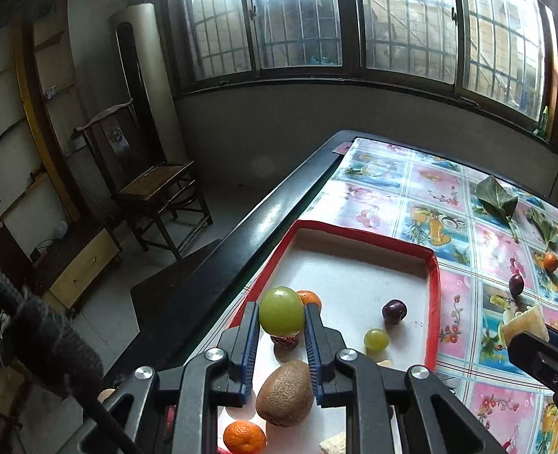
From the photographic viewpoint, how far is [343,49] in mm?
1076

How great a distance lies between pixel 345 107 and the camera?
1.170 meters

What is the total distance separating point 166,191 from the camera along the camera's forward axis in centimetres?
118.2

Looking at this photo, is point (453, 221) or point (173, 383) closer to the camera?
point (173, 383)

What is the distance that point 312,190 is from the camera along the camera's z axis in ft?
1.470

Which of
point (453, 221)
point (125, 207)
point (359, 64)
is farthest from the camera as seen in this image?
point (125, 207)

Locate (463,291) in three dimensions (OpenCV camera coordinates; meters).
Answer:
(0.246, 0.080, 0.241)

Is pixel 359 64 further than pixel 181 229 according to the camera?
No

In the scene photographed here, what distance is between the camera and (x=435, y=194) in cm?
41.1

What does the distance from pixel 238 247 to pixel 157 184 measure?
107.5 cm

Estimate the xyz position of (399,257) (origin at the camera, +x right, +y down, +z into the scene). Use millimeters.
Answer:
(162, 38, 290)

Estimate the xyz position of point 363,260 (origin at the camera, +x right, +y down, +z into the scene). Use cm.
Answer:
(11.1, 4.3, 30.1)

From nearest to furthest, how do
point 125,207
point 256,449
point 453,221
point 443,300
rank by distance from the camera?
point 256,449
point 443,300
point 453,221
point 125,207

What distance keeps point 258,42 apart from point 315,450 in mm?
1859

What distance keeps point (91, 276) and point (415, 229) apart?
1.682 metres

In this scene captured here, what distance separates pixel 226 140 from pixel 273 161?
399 mm

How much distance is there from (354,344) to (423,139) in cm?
124.1

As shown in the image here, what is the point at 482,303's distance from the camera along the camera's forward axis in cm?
21.9

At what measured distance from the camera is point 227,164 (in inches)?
70.89

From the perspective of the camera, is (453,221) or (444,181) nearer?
(453,221)

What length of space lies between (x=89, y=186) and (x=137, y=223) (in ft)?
1.601

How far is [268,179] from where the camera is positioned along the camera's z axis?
5.669ft

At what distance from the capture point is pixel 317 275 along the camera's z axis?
0.291 meters
